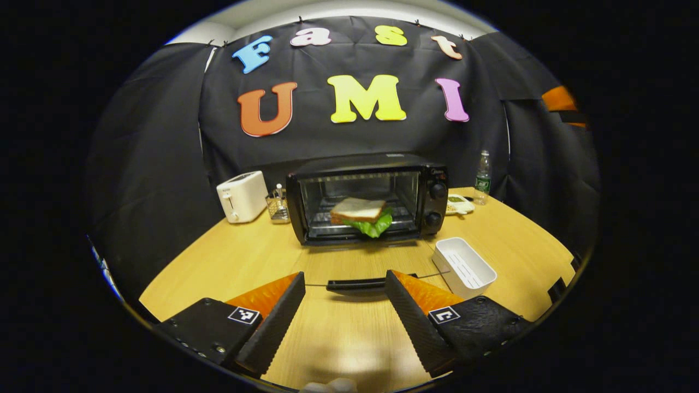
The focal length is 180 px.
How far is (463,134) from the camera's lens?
627 mm

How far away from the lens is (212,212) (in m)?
0.670

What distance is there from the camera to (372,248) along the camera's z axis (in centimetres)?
35.5

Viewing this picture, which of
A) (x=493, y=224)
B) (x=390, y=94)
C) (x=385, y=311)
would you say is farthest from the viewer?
(x=390, y=94)

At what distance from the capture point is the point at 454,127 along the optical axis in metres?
0.618

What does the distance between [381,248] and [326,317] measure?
20.1cm

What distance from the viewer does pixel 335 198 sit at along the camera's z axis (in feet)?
1.707

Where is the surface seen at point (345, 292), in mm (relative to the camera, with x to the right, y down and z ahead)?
(-3, 149, 216)

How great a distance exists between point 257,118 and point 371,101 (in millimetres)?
496

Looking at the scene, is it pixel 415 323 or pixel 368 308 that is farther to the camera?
pixel 368 308

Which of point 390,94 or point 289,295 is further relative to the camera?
point 390,94

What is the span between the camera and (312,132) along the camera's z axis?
638 millimetres

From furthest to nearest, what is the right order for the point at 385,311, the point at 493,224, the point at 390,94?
1. the point at 390,94
2. the point at 493,224
3. the point at 385,311

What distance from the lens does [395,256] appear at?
320mm

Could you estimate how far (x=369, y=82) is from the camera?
582 millimetres

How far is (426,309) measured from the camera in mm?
75

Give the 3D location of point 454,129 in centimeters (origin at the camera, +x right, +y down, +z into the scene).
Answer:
(48.6, -36.6, 62.1)

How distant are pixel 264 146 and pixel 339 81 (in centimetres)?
45.4

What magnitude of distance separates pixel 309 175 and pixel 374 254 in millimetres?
216

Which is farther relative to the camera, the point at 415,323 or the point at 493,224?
the point at 493,224

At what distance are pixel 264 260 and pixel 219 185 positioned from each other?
12.76 inches

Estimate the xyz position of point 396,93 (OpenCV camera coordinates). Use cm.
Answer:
(21.1, -52.3, 59.6)

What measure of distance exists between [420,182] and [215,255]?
1.676ft
